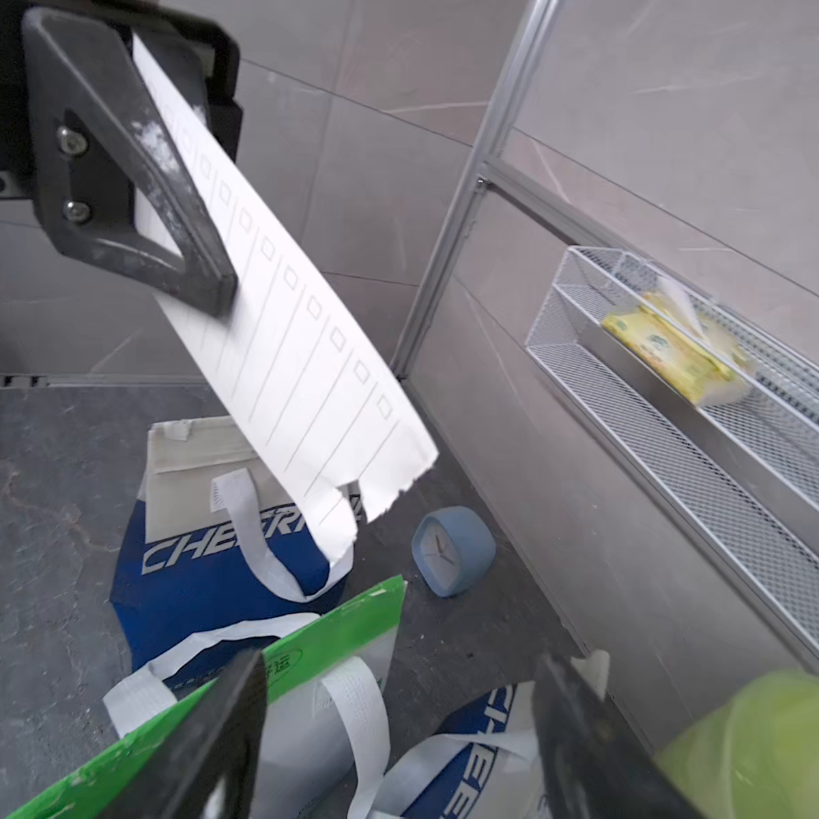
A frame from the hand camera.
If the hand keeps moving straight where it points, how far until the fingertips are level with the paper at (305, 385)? Something like 1.8 in.
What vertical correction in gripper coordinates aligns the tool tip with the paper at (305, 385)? Move the gripper 1.6 in up.
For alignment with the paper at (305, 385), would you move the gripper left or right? From what I can see, left.
